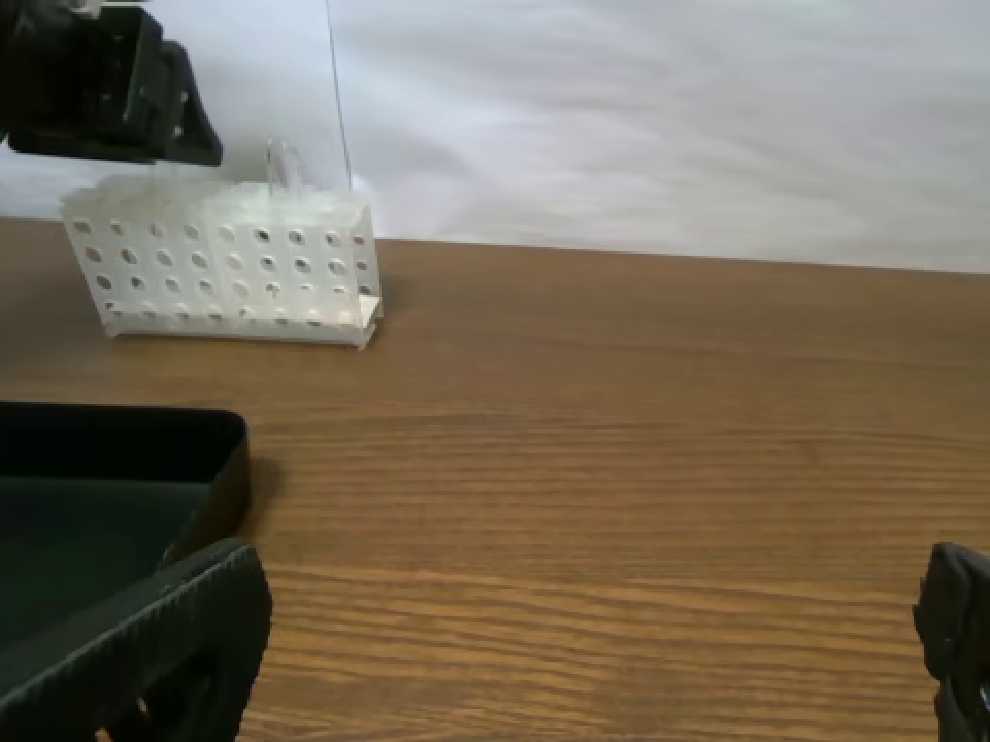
Name the horizontal side of the gripper, as seen in the picture, where the white perforated plastic rack @ (215, 258) is.
A) right B) left
Answer:
B
Looking through the camera, how would the black tray @ (83, 491) have to move, left/right, up/down and forward/back, to end up at the white perforated plastic rack @ (215, 258)?
A) right: 0.4 inches, then down: 5.3 inches, then forward: 3.9 inches B) right: 0.4 inches, then up: 5.3 inches, then forward: 3.9 inches
Answer:
B
